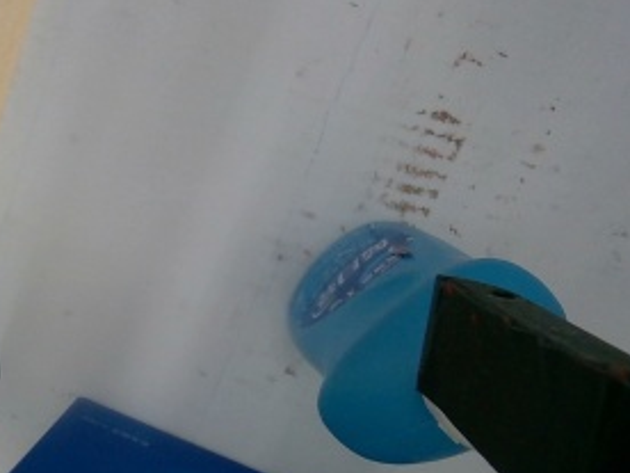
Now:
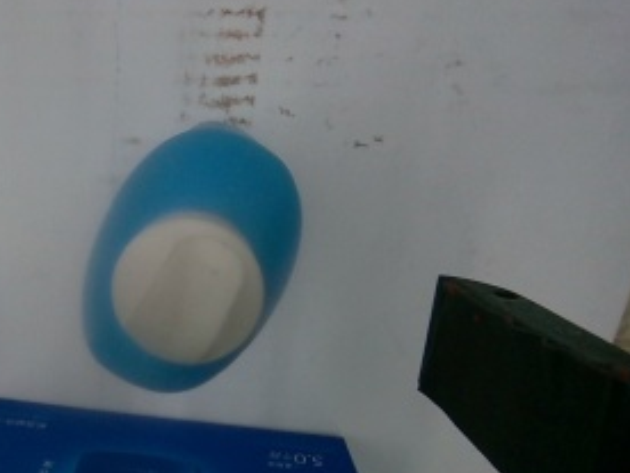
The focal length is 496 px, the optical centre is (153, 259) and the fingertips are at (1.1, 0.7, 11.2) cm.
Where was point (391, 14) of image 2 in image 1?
[575, 176]
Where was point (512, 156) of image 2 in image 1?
out of view
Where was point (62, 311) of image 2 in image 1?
[191, 344]
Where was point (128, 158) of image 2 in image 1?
[300, 229]
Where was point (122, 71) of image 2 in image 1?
[319, 154]
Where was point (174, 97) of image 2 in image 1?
[358, 189]
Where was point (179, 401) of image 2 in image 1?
[268, 452]
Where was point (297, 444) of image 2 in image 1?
out of view
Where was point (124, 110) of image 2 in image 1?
[309, 187]
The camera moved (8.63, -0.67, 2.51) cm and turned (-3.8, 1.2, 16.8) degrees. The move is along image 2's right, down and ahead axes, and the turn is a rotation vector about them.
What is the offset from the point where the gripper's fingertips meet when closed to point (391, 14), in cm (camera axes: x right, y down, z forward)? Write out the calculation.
In image 1: (575, 176)
Lens distortion: small
Without the rotation = (575, 176) rotated by (3.8, -1.2, -16.8) degrees = (520, 26)
Disparity in x = 520 - 391 = 129 px
Pixels from centre = 520 - 153 = 367 px
Depth = (focal length * move right - pixels from centre * move ahead) / disparity = (496 * 8.63 - 367 * 2.51) / 129 = (4280.48 - 921.17) / 129 = 3359.31 / 129 = 26.0 cm
Right of the camera ~ 12.6 cm
Down from the camera ~ -13.0 cm
Offset = (right, down, depth) - fingertips = (12.6, -13.0, 26.0) - (1.1, 0.7, 11.2) = (11.5, -13.7, 14.8) cm
Between the fingers? no
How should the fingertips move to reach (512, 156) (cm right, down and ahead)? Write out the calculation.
In image 1: out of view, so can't triangulate
Estimated depth ~ 27.0 cm
Right of the camera ~ 19.8 cm
Down from the camera ~ -5.7 cm
Offset = (right, down, depth) - fingertips = (19.8, -5.7, 27.0) - (1.1, 0.7, 11.2) = (18.7, -6.4, 15.8) cm
Between the fingers? no
